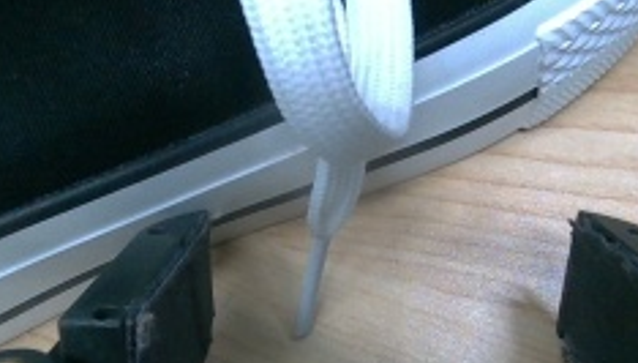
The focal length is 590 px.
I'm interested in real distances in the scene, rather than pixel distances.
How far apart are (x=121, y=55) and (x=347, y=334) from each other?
0.199 feet

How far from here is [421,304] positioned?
0.361ft

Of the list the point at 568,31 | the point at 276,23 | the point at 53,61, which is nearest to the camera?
the point at 276,23

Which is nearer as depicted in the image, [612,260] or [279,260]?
[612,260]

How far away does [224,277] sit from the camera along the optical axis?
11.5cm

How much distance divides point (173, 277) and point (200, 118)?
32 millimetres

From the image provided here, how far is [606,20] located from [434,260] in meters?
0.056

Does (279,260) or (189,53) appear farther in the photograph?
(279,260)

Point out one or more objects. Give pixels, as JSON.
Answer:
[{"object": "loose white lace", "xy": [331, 107]}]

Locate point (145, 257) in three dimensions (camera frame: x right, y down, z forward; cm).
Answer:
(-2.2, 1.0, 7.6)

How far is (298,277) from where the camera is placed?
0.114 meters

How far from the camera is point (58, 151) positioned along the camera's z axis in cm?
9.1

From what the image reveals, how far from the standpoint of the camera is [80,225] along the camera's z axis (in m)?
0.098

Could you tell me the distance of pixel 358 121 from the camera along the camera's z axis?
7.4cm

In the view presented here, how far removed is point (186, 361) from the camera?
7.8cm

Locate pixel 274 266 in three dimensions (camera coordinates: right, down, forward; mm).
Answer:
(-9, 17, 115)

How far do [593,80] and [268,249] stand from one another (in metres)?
0.077

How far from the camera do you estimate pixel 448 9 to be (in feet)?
0.340
